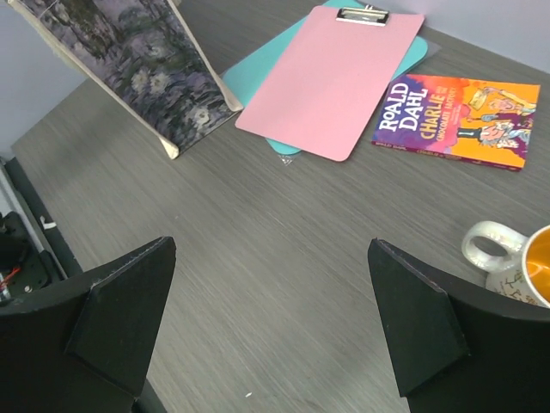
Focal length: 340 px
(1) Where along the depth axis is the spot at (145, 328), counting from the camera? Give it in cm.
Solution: Approx. 11.7 cm.
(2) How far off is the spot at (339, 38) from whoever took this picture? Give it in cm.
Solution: Approx. 60.3 cm.
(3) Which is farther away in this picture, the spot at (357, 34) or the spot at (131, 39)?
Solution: The spot at (357, 34).
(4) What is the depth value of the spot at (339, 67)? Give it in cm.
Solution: Approx. 57.5 cm.
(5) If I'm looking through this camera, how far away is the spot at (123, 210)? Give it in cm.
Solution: Approx. 58.5 cm.
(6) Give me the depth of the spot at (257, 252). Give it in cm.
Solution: Approx. 48.7 cm.
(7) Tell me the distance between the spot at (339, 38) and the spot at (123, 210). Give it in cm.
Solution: Approx. 49.2 cm.
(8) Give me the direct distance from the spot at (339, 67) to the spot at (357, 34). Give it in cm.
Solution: Approx. 7.7 cm.
